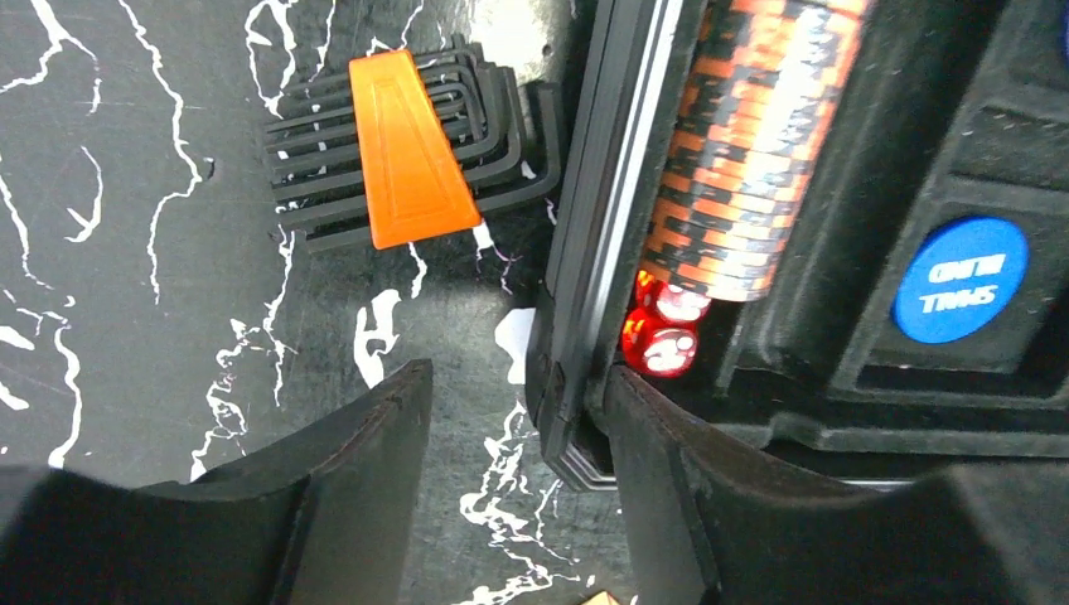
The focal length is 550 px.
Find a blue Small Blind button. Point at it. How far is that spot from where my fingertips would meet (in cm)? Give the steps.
Where the fingertips would meet: pixel (515, 372), depth ≈ 14.9 cm
Blue Small Blind button: pixel (967, 270), depth ≈ 18.9 cm
Forward = object depth − fingertip depth = 18.9 − 14.9 = 4.0 cm
Right of the fingertips ≈ 15.8 cm
Down from the fingertips ≈ -3.1 cm
Total distance = √(forward² + right² + down²) = √(4.0² + 15.8² + (-3.1)²) = 16.6 cm
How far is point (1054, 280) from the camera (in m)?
0.203
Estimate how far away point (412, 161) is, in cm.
14.6
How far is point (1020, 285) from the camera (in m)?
0.201
